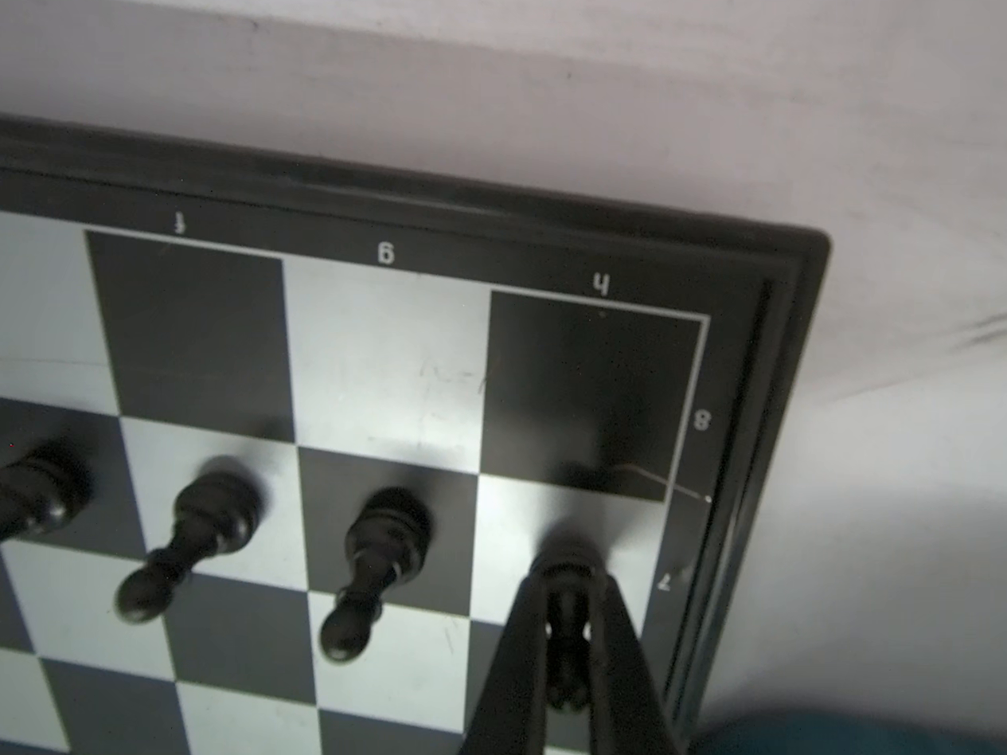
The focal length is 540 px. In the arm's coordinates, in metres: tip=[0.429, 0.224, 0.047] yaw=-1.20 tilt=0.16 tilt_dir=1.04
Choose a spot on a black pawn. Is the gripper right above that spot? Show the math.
Black pawn: pixel (568, 635)
Where the gripper would land: (556, 606)
Offset right in the picture ≈ 0.003 m
Offset up in the picture ≈ 0.001 m
Picture right, in the arm's axes = (cos(yaw), sin(yaw)) = (cos(-1.20), sin(-1.20)) = (0.362, -0.932)
Picture up, in the arm's axes = (-sin(yaw), cos(yaw)) = (0.932, 0.362)
Move = offset right · picture right + offset up · picture up = 0.003 · (0.362, -0.932) + 0.001 · (0.932, 0.362) = (0.002, -0.002) m
New position = tip + move = (0.429, 0.224) + (0.002, -0.002) = (0.431, 0.222) m
Length of the move = √(0.002² + (-0.002)²) = 0.003 m
Lined up (within 0.02 m)? 0.003 < 0.02, so yes
